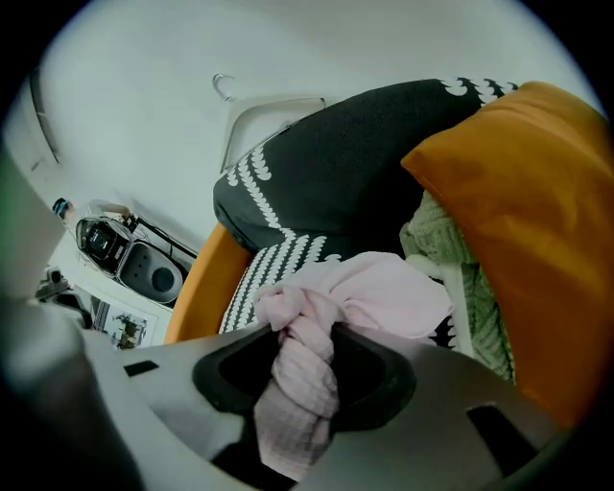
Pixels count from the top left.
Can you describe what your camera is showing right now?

I see a knotted pale pink cloth at my gripper, with black-and-white patterned fabric, an orange cushion and a green textile behind it, and a white hanger and a cluttered white surface near a pale wall.

Is point [209, 282] farther from the camera than point [296, 168], or is it the other way around?

point [209, 282]

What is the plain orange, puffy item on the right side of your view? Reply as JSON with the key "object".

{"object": "cushion"}

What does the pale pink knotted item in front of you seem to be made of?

It seems to be made of a thin, soft woven fabric.

Is distance camera to the point at [279, 256] smaller than 70 centimetres? Write 1 for yes and 0 for no.

1

The point at [279, 256] is how far from point [253, 207]?

18.2 centimetres

Let me know the depth of point [218, 176].

44.3 centimetres

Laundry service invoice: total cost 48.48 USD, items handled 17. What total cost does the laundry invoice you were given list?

48.48 USD

